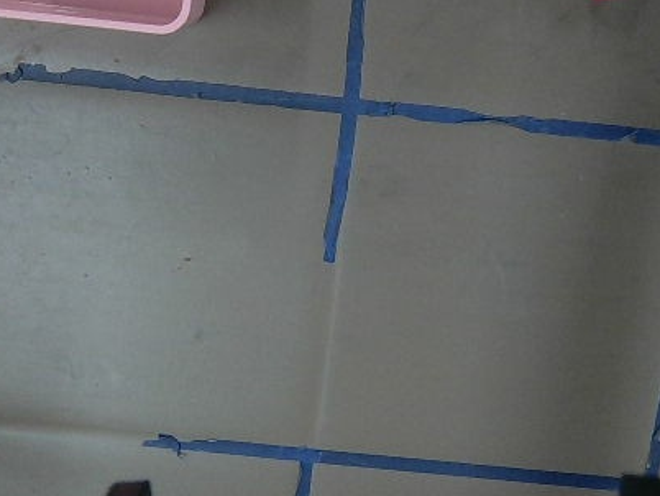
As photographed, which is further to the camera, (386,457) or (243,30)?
(386,457)

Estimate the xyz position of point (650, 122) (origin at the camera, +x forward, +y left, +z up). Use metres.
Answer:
(0.477, -0.203, 0.080)

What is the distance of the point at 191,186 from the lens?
0.49 metres

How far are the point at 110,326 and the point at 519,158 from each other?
289 mm

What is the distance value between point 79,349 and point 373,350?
19.7 centimetres

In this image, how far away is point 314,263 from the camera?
1.634ft

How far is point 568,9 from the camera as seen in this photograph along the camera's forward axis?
1.510ft

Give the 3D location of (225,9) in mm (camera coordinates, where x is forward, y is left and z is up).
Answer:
(459, 64, 146)

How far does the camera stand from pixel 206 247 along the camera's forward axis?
0.49m

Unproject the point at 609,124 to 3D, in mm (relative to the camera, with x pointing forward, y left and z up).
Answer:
(477, -177, 79)

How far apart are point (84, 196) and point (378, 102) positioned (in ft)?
0.65

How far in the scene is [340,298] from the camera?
0.50 m

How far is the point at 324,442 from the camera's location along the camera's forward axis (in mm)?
528

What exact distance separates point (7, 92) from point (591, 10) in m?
0.37

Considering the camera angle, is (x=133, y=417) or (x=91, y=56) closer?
(x=91, y=56)

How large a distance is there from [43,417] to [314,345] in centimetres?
19.2

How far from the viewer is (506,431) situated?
20.73 inches

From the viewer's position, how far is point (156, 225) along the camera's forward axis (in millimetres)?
492

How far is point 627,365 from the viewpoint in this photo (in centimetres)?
51.6

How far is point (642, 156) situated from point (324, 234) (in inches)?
8.25

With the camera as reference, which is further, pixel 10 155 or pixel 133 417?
pixel 133 417
